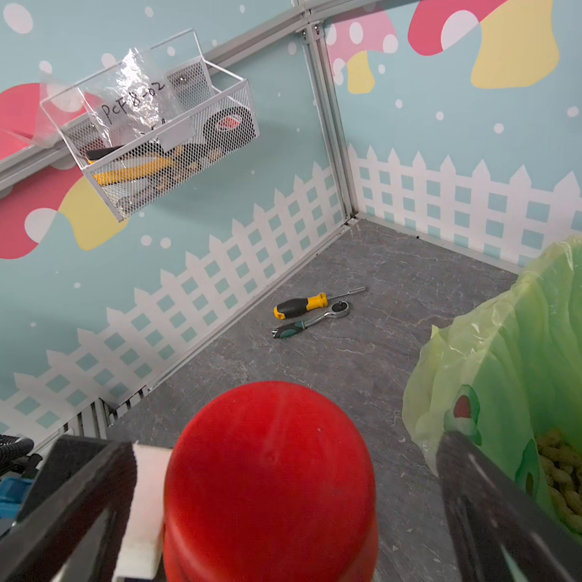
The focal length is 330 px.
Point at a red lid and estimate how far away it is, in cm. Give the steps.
Position in the image: (271, 490)
Edge pixels: (165, 482), (374, 482)
Size in the image = 374 - 165 = 209 px
Real size ≈ 6.2 cm
Depth = focal length × real size / size in the image = 330 × 6.2 / 209 = 9.8 cm
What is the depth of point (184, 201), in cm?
63.9
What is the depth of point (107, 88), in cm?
46.2
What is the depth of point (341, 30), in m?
0.613
